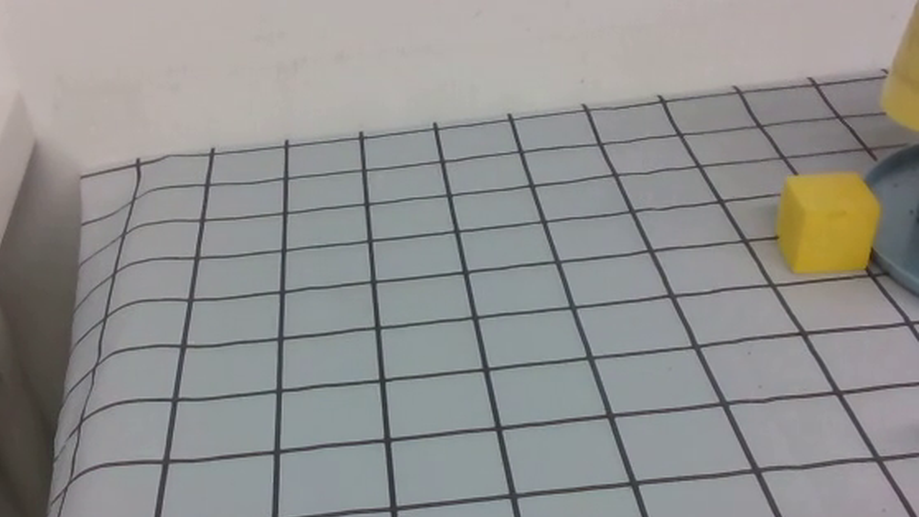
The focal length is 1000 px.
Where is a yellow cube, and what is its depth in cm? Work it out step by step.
Location: (829, 209)
Edges: (828, 173), (828, 270)
Size in pixels = 270 - 173 = 97 px
Real size: about 5.3 cm
Distance = focal length * real size / size in pixels = 1000 * 5.3 / 97 = 54.6 cm
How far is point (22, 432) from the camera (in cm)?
76.1
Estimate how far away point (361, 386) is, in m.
0.51
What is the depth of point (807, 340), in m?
0.50
